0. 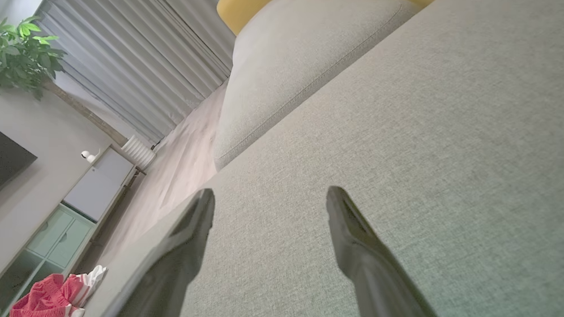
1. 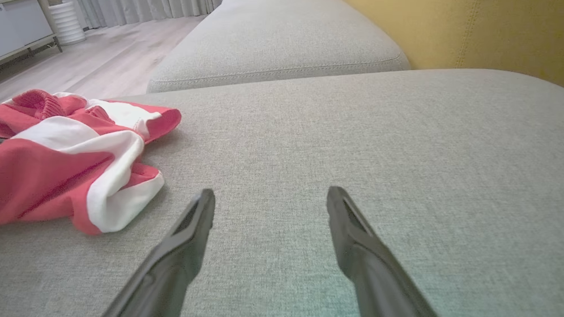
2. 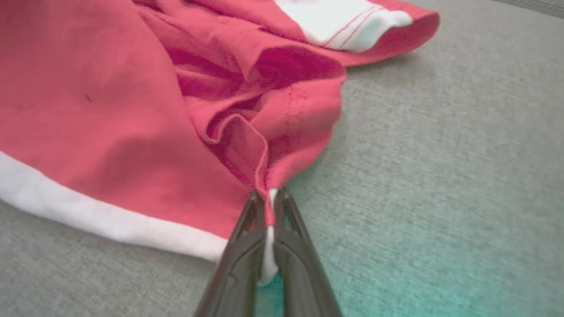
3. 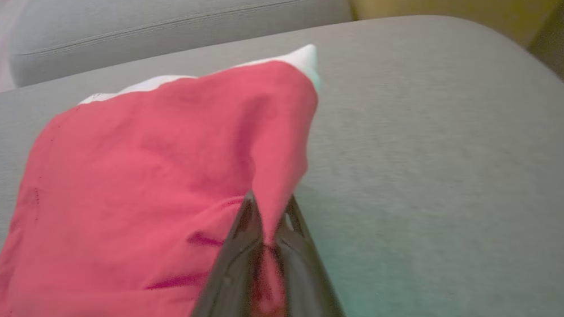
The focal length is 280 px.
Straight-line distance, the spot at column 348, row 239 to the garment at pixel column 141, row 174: 0.12 m.
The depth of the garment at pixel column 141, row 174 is 0.12 m.
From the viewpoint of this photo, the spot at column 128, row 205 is 0.12 m away.
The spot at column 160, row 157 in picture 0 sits 3.13 m from the camera.
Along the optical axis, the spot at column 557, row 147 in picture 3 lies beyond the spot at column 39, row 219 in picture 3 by 0.07 m.
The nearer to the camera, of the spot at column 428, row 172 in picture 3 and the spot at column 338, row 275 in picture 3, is the spot at column 338, row 275 in picture 3.
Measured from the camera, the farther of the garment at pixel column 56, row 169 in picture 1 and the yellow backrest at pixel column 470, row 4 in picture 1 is the yellow backrest.
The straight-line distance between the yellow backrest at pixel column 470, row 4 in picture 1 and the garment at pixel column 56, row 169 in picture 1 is 0.60 m.
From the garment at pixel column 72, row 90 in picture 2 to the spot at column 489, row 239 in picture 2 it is 0.16 m.
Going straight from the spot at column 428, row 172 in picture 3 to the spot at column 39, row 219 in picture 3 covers 0.22 m.
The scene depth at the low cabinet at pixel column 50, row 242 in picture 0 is 1.83 m.
